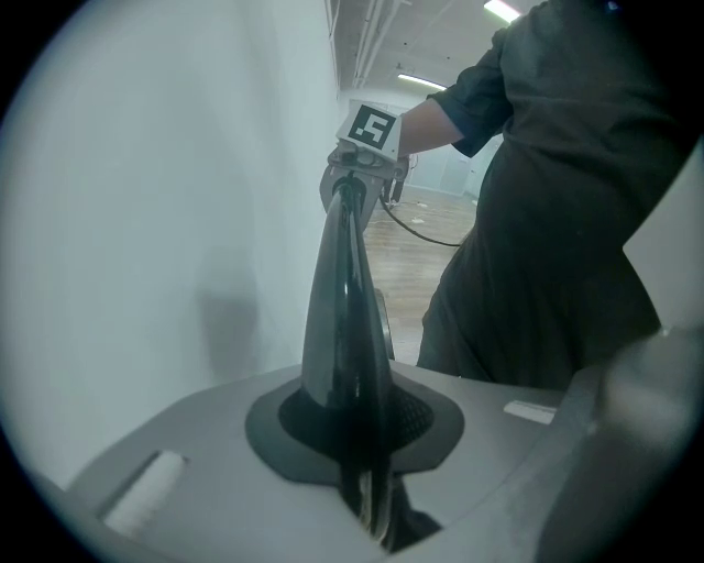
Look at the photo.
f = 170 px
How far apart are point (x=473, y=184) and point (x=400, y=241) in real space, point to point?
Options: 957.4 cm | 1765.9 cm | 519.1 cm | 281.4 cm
519.1 cm
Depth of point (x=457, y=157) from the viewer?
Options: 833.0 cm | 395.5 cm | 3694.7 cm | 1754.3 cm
395.5 cm
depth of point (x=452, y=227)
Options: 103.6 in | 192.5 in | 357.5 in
103.6 in
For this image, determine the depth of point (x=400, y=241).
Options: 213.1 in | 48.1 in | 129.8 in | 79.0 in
79.0 in
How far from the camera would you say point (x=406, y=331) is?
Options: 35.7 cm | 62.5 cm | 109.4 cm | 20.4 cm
109.4 cm
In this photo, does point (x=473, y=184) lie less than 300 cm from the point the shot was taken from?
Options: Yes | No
No
